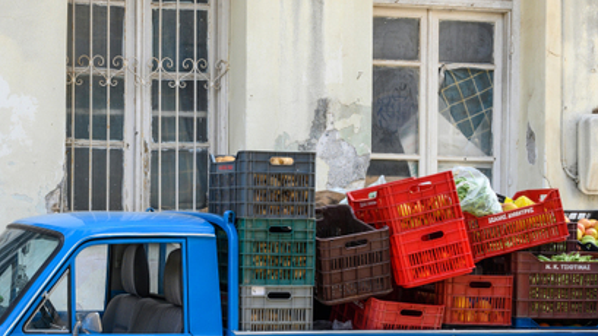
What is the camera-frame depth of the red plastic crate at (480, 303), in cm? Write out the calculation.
Opposite edges: (439, 299), (512, 299)
Real size parallel to the image plane: about 38.4 cm
Size in pixels = 512 - 439 = 73 px
Focal length: about 1220 px
Distance = focal length * real size / size in pixels = 1220 * 38.4 / 73 = 641.8 cm
